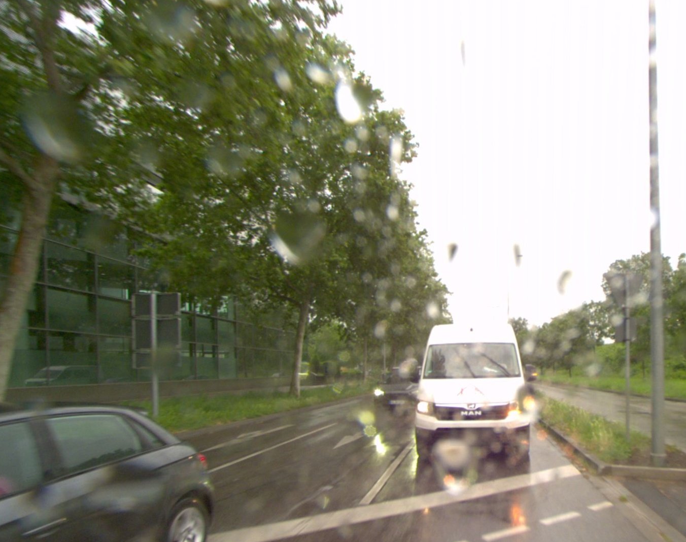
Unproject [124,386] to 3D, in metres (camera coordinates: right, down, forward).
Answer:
(-10.92, 6.29, 27.44)

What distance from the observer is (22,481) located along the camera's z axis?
302cm

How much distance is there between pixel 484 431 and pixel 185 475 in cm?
467

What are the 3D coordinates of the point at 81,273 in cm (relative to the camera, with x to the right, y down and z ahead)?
(-1447, 61, 3286)

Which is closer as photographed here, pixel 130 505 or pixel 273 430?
pixel 130 505

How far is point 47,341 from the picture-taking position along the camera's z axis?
24.0 metres

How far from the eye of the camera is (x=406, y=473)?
7051mm

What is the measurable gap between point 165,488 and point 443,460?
14.2 feet

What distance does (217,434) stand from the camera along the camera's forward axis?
13.9m

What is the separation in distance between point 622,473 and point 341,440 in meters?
7.17

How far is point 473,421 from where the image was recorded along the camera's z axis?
7113 millimetres

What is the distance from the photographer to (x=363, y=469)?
301 inches

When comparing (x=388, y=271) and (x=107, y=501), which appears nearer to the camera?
(x=107, y=501)

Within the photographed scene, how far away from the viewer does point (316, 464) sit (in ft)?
27.4

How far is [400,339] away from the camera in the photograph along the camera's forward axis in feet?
156

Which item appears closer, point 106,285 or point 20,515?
point 20,515

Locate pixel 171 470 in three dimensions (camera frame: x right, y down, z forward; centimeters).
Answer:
(-132, 159, 393)

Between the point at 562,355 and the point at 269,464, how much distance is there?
64741 mm

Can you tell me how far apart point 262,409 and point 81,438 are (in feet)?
50.1

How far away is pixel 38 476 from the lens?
3018mm

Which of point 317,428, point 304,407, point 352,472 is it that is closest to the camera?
point 352,472

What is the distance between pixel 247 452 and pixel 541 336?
62.3 metres

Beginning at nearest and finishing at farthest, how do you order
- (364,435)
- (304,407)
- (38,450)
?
(38,450) → (364,435) → (304,407)
